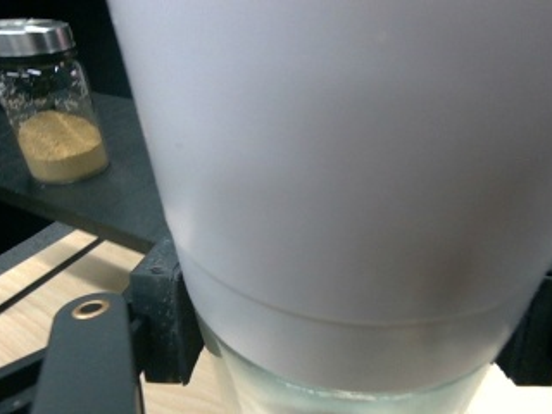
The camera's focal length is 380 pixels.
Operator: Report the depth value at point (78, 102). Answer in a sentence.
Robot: It's roughly 27.7 centimeters from the lens.
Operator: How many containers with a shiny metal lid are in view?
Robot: There is one.
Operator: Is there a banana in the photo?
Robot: No, there isn't
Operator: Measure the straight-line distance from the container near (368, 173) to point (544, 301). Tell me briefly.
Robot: Straight line: 5.6 centimeters.
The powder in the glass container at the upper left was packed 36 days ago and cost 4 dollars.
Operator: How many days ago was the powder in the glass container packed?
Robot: 36 days ago
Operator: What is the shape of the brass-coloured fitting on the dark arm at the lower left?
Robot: A round ring
